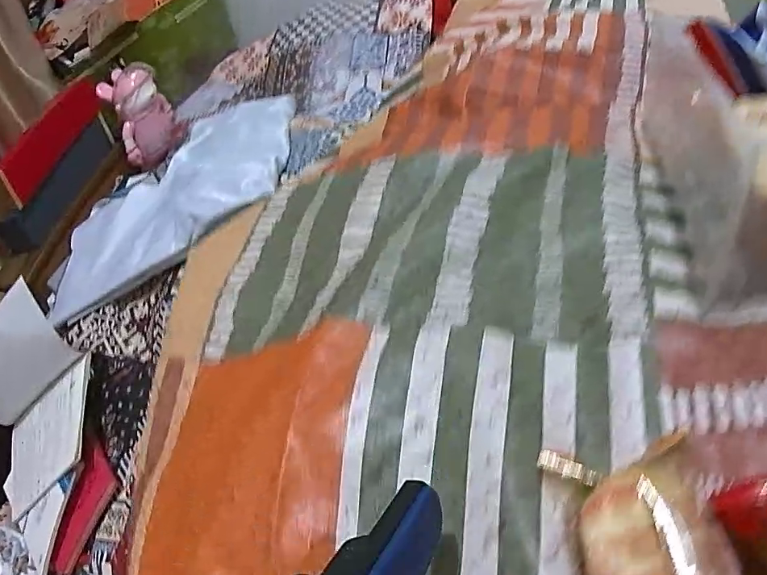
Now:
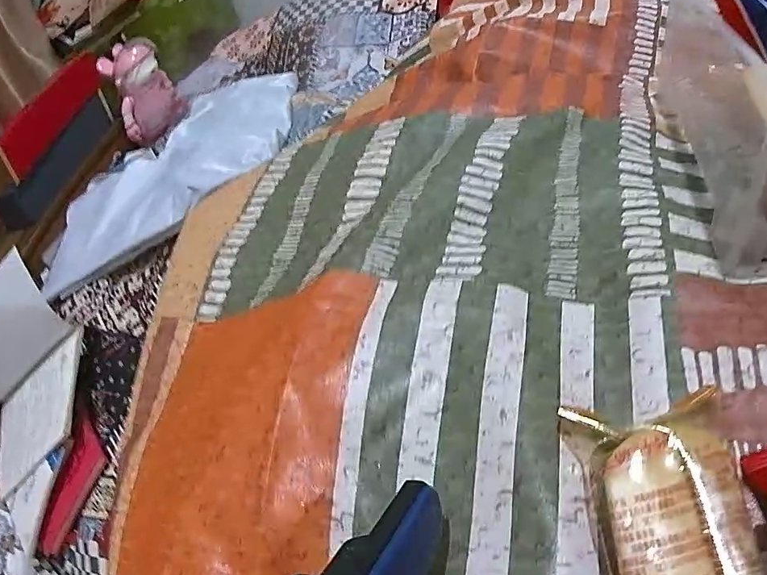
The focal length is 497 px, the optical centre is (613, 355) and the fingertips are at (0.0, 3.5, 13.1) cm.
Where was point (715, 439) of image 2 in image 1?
[688, 479]
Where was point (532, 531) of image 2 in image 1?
[517, 567]
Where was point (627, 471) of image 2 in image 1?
[600, 515]
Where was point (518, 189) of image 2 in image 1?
[505, 229]
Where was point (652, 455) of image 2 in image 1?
[622, 501]
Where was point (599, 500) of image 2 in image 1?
[576, 542]
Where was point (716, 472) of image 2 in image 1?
[686, 513]
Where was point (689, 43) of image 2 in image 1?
[669, 77]
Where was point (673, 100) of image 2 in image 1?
[657, 131]
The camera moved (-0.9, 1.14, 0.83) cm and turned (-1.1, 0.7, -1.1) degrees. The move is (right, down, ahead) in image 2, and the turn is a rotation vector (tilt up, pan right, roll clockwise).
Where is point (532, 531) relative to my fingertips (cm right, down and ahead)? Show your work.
Match in image 1: (517, 567)
Lens distortion: too large to triangulate
Estimated depth ~ 12.6 cm
Right of the camera ~ -2.2 cm
Down from the camera ~ 4.7 cm
From the fingertips = (right, down, depth) - fingertips = (-2.2, 4.7, 12.6) - (0.0, 3.5, 13.1) = (-2.2, 1.2, -0.5) cm
Between the fingers? maybe
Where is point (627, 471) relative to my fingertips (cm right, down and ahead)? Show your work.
Match in image 1: (600, 515)
Lens distortion: small
Corrected for the turn = (600, 515) rotated by (1.1, -0.7, 1.1) degrees = (591, 504)
Shift in x = 591 - 627 = -36 px
Pixels from centre = 591 - 613 = -22 px
Depth = (focal length * move right - pixels from centre * move ahead) / shift = (497 * (-0.9) - (-22) * 0.83) / (-36) = (-447.3 - (-18.26)) / (-36) = -429.04 / (-36) = 11.9 cm
Right of the camera = (x - centre x) * depth / focal length = (627 - 613) * 11.9 / 497 = 0.3 cm
Down from the camera = (y - centre y) * depth / focal length = (471 - 355) * 11.9 / 497 = 2.8 cm
From the fingertips = (right, down, depth) - fingertips = (0.3, 2.8, 11.9) - (0.0, 3.5, 13.1) = (0.3, -0.7, -1.2) cm
Between the fingers? yes
